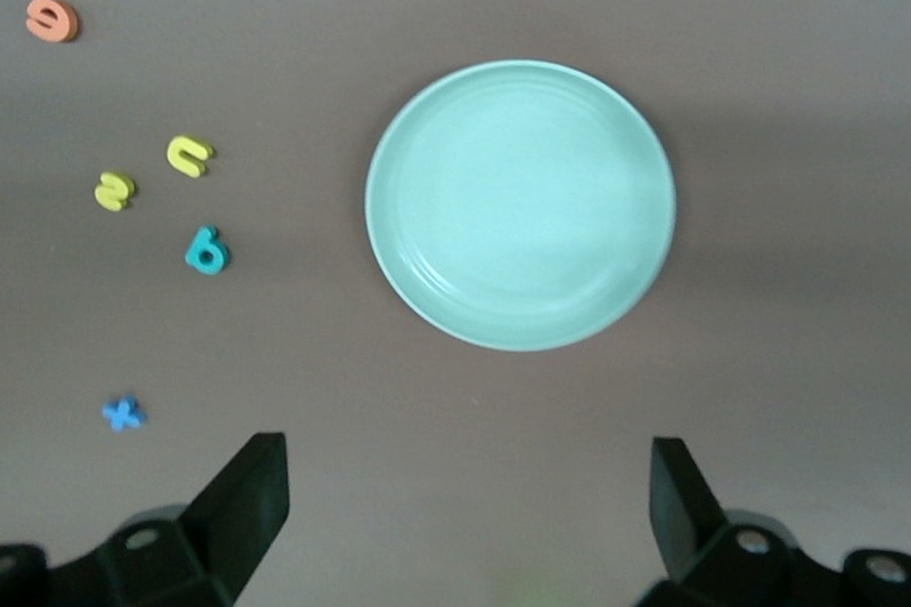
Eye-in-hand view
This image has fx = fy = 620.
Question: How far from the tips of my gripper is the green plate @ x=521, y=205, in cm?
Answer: 26.8 cm.

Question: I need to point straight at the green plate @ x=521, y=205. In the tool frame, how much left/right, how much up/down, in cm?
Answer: Right 1.8 cm; up 4.4 cm.

